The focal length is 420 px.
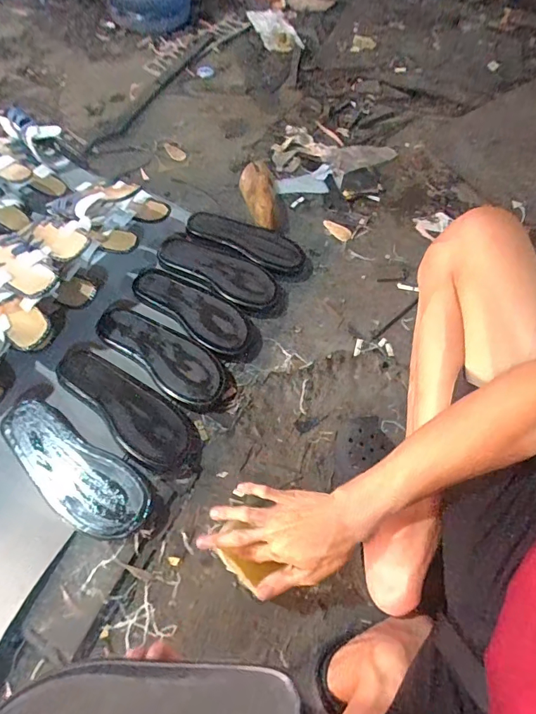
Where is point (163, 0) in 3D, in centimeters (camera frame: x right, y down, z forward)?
(-33.5, -114.1, 135.5)

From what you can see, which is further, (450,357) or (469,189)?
(469,189)

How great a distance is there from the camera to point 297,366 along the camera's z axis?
745 mm

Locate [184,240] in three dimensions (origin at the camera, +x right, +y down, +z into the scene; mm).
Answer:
(-171, -238, 869)

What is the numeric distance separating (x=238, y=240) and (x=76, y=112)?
0.691 m

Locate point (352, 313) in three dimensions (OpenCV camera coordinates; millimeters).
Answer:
(167, -87, 839)

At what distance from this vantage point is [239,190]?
39.54 inches

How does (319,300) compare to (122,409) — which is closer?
(122,409)

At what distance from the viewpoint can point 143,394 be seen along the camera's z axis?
2.228 feet

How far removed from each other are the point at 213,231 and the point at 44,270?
1.118 ft

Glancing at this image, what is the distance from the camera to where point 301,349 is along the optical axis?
0.783 m

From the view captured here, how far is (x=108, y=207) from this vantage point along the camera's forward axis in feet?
2.756

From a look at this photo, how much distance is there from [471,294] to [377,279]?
0.373m

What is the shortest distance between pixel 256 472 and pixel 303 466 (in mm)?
76

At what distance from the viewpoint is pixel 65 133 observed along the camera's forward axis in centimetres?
107.9

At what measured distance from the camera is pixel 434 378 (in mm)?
506

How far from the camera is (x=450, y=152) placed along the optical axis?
43.42 inches

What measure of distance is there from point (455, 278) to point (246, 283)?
39.9cm

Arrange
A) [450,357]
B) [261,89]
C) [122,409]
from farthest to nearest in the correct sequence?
[261,89] > [122,409] > [450,357]

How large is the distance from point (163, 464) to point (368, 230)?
2.193 feet

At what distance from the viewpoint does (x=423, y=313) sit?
549 millimetres

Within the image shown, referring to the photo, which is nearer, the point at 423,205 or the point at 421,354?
the point at 421,354

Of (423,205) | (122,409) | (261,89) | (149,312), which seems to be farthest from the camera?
(261,89)
